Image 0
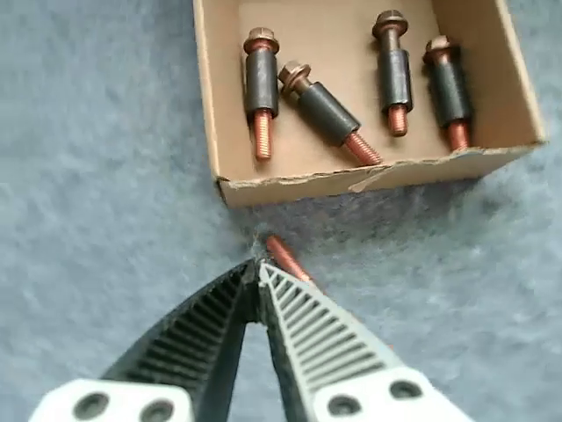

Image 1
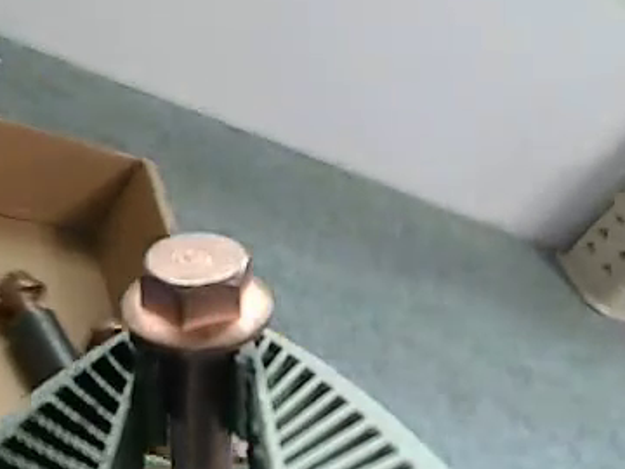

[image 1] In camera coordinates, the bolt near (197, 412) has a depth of 12 cm.
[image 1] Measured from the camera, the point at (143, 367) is 11 cm away.
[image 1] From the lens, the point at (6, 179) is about 32 cm away.
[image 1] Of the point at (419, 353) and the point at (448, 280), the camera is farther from the point at (448, 280).
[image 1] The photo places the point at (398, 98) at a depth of 55 cm.
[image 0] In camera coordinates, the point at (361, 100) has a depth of 24 cm.
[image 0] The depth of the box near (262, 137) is 22 cm.
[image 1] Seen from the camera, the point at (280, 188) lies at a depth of 51 cm.
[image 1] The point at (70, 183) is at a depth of 34 cm.
